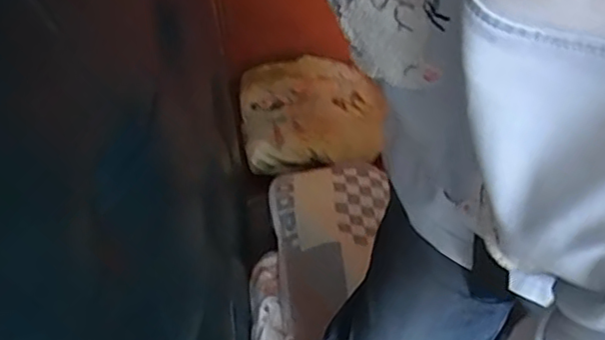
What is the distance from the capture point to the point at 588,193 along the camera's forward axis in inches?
8.97

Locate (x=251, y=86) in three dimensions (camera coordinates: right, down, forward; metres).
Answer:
(-0.124, -0.201, 1.504)

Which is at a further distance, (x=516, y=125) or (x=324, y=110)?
(x=324, y=110)

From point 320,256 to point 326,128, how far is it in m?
0.452

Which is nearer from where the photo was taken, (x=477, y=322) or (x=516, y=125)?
(x=516, y=125)

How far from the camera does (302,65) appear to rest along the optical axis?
1598mm

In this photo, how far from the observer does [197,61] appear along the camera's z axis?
0.662 meters

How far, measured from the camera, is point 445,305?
58.5 centimetres

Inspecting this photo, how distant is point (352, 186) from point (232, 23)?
27.31 inches

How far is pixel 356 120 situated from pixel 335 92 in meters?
0.106

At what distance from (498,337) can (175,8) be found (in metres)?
0.459

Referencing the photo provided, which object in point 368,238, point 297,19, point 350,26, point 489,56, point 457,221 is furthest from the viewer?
point 297,19

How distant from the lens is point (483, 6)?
8.38 inches

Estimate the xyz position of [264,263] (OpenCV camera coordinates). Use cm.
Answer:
(-6.0, 14.6, 97.4)

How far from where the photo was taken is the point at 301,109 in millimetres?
1411

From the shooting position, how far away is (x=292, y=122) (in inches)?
53.10

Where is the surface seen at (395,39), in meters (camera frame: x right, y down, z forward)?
(0.045, -0.062, 0.299)

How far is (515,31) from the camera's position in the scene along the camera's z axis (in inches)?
8.48

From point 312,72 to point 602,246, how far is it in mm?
1367

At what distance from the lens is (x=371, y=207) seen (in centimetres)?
104.6

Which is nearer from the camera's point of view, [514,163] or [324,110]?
[514,163]

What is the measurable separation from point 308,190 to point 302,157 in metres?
0.214

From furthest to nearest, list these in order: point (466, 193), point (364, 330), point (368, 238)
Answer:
point (368, 238)
point (364, 330)
point (466, 193)
